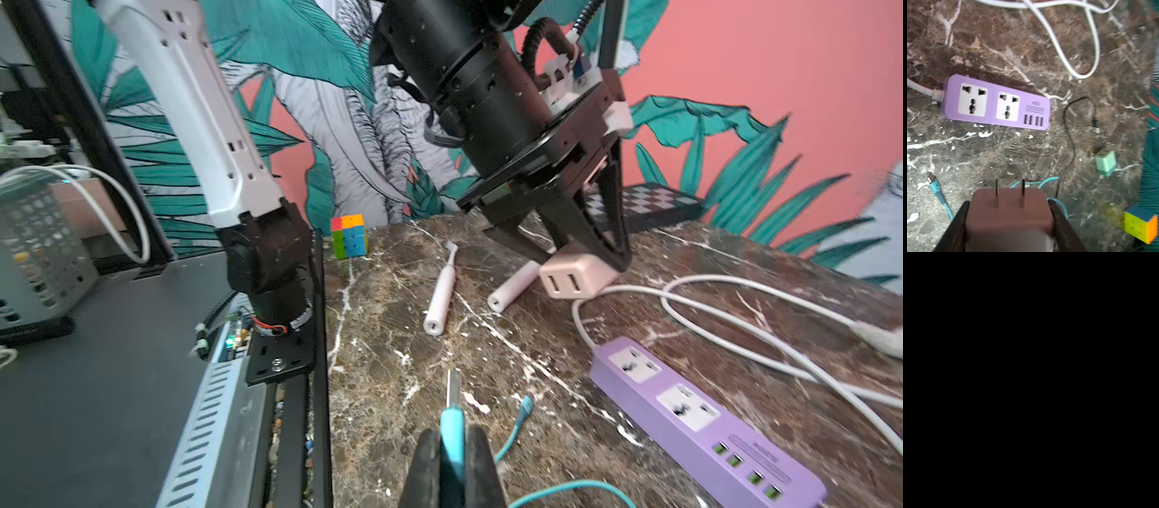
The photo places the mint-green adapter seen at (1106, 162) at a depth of 39.8 cm.
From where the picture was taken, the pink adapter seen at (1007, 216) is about 7.6 cm away.
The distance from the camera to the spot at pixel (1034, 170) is 29.8 cm.
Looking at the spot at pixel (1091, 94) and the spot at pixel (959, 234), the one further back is the spot at pixel (1091, 94).
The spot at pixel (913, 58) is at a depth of 16.6 cm.
